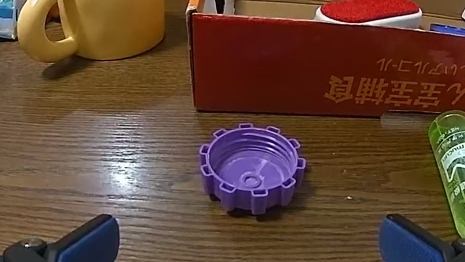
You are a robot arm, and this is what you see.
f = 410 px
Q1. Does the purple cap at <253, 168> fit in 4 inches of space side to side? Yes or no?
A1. yes

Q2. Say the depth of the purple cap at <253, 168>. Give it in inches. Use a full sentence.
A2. The purple cap at <253, 168> sits 8.6 inches from the camera.

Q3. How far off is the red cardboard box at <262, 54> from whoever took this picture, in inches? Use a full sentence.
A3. Measured from the camera, the red cardboard box at <262, 54> is 9.7 inches away.

